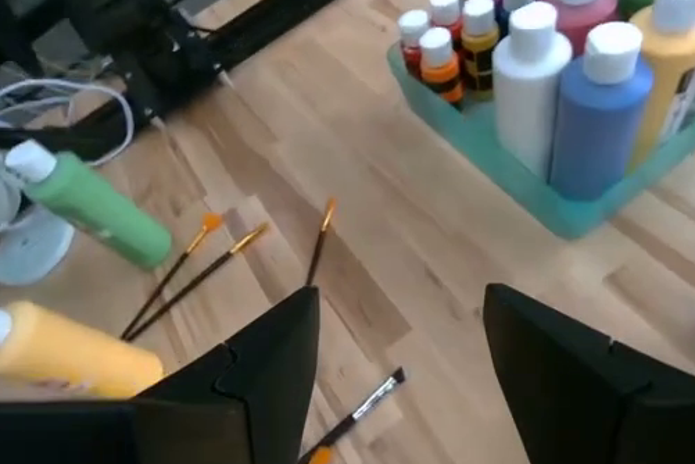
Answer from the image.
In the picture, is the green bottle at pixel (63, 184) further left or further right than the thin paintbrush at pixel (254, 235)? left
Check this for me: is the green bottle wider than 3 cm? (Y/N) Y
